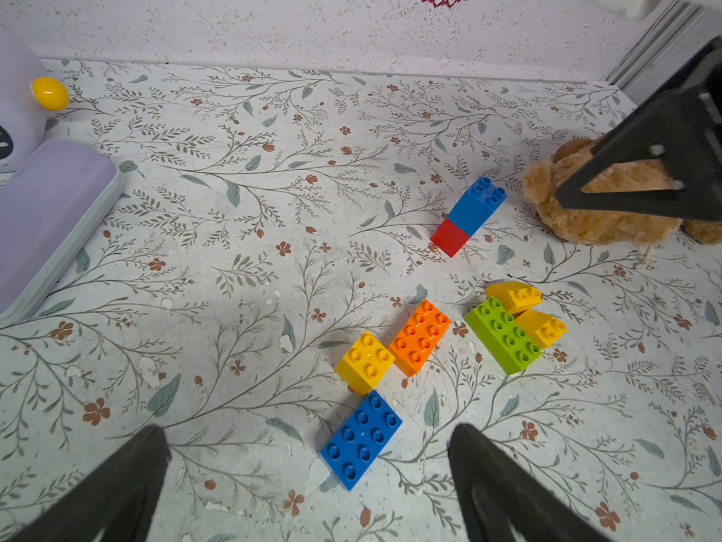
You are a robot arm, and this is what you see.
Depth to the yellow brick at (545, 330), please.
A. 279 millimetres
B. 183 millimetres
A.
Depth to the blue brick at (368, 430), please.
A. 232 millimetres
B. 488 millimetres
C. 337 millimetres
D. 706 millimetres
A.
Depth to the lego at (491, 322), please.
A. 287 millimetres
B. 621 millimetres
A.
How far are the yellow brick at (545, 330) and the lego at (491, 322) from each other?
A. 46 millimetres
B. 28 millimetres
A.
